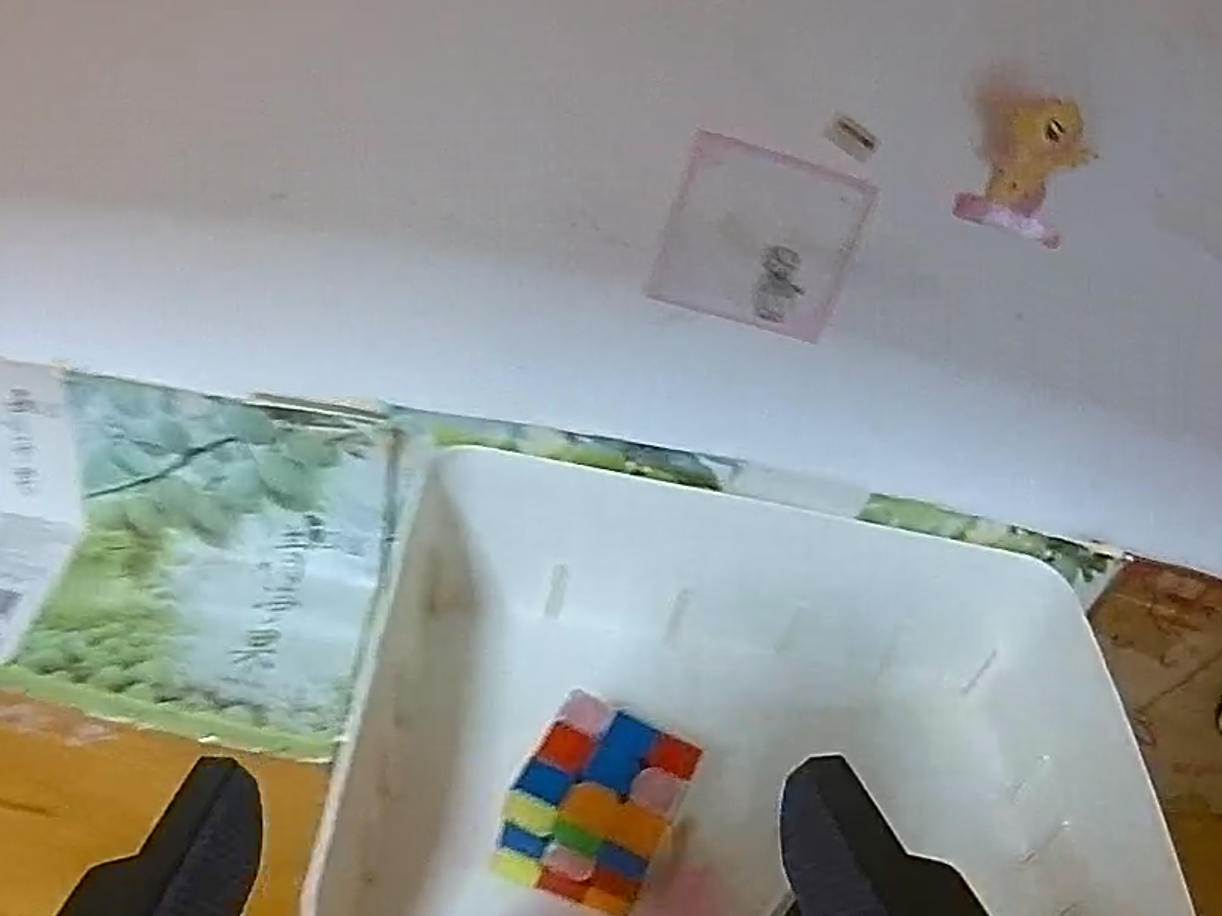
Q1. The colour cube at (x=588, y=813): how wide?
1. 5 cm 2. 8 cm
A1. 1

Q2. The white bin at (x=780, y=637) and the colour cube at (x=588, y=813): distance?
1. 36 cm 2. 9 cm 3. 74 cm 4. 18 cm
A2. 4

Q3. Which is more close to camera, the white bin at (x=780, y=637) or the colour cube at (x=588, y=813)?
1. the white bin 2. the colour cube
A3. 2

